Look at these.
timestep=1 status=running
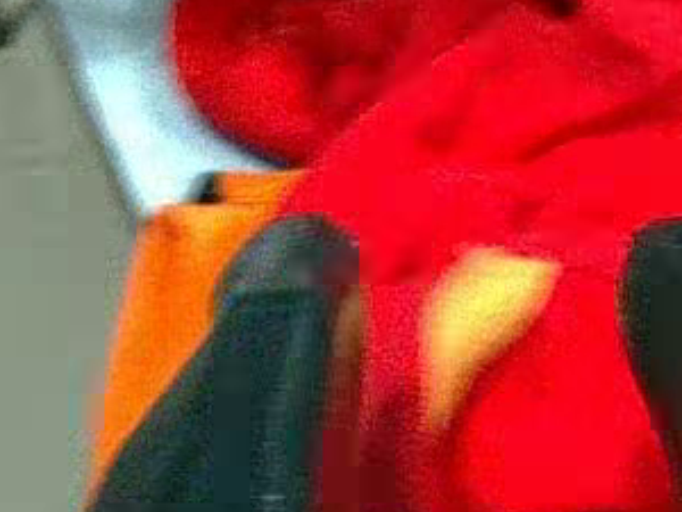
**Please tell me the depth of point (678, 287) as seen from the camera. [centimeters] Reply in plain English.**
Somewhere near 8.3 cm.

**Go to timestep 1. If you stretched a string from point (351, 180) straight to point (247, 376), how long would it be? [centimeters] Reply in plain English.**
About 14.9 cm.

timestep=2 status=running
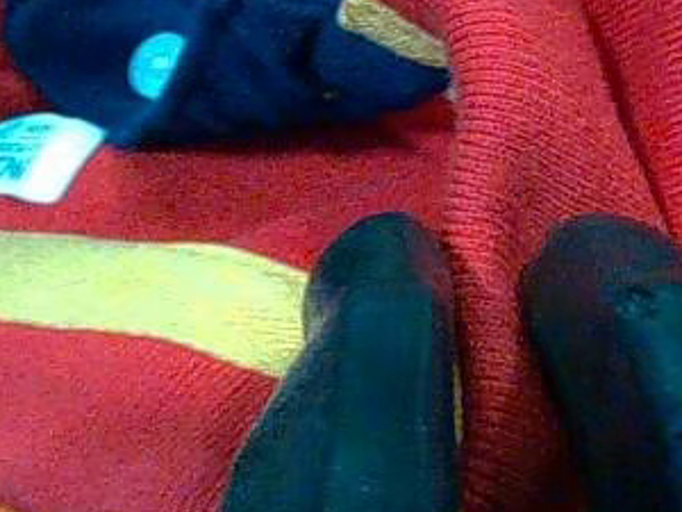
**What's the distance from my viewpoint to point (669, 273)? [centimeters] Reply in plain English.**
Point (669, 273) sits about 7.2 cm away.

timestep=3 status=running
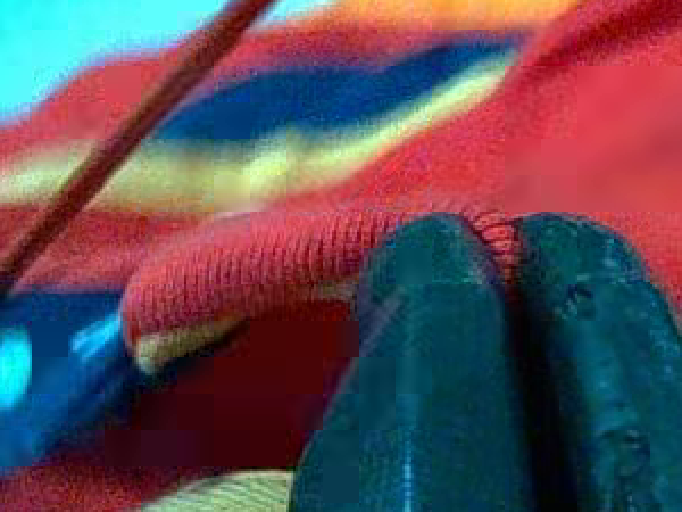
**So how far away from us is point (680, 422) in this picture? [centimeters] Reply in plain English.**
It's 6.1 cm away.

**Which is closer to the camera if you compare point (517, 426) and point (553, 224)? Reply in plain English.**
Point (517, 426), by the look of it.

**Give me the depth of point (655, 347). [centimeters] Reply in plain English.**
The camera is 6.7 cm from point (655, 347).

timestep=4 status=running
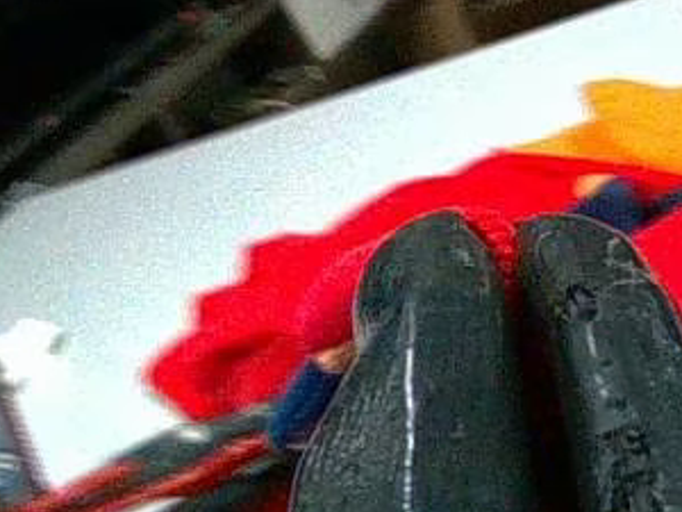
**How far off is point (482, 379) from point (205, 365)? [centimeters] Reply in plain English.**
About 49.9 cm apart.

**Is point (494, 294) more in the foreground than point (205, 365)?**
Yes.

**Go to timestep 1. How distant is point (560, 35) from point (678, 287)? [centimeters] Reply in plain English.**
~21.6 cm

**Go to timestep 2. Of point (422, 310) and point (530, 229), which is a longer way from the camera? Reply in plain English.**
That's point (530, 229).

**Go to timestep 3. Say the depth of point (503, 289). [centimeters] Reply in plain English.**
Somewhere near 7.9 cm.

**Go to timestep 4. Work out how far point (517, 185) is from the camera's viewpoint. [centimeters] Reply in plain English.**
The depth is 53.4 cm.

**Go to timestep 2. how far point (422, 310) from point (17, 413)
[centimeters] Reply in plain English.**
Roughly 7.9 cm.

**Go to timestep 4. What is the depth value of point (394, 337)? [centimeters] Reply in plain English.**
Around 7.1 cm.

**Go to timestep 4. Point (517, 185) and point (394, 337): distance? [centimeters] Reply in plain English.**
The distance is about 47.6 cm.

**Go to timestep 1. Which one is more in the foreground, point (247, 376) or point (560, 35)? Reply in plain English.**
It's point (247, 376).

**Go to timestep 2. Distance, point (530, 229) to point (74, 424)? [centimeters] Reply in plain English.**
That's roughly 6.6 cm.

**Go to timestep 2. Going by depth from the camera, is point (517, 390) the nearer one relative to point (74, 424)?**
Yes.

